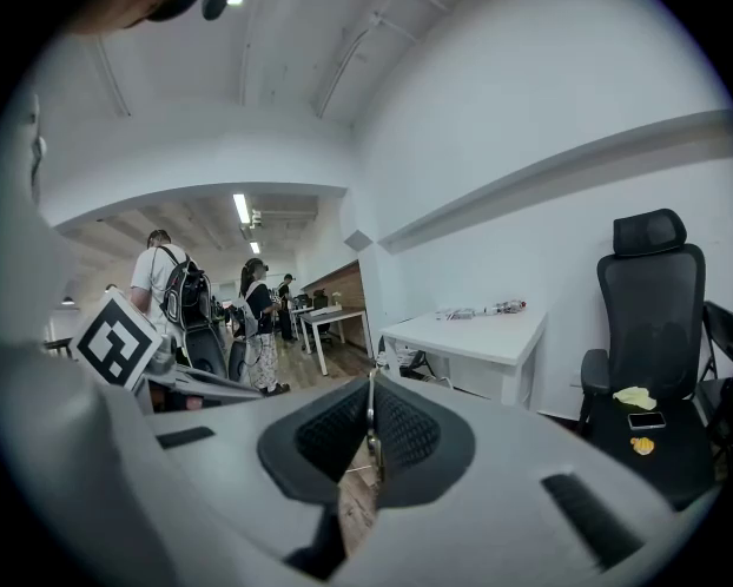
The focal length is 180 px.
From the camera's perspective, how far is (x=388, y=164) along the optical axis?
4.529 ft

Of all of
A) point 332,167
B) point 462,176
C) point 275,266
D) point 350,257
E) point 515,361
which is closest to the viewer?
point 515,361

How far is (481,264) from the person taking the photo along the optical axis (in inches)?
40.19

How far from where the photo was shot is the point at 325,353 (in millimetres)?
3090

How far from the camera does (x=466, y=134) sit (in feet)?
2.429

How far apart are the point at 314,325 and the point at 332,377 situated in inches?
27.44

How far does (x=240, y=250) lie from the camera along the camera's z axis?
5456 mm

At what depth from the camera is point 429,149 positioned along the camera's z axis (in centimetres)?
98.5

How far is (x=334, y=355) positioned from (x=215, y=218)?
466.4 cm

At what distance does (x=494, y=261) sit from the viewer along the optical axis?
0.940 metres

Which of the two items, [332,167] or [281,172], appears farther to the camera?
[332,167]

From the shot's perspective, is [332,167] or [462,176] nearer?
[462,176]

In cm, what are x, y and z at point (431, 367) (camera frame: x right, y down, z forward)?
(59.7, 68.0, 150.7)

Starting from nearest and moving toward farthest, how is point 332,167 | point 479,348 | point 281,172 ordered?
point 479,348
point 281,172
point 332,167

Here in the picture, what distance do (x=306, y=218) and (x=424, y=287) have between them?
3483 mm

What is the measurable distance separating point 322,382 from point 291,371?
2.288 ft

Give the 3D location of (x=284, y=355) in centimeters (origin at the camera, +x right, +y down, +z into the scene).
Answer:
(-159.2, 120.8, 319.0)

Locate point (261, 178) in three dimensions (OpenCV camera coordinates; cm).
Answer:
(-99.1, -106.5, 133.6)

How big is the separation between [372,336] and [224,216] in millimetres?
4835

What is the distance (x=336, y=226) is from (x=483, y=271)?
93.47 inches

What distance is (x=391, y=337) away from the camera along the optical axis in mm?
1037

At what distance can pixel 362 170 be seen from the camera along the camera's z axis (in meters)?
1.752

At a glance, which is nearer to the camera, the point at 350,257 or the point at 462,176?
the point at 462,176
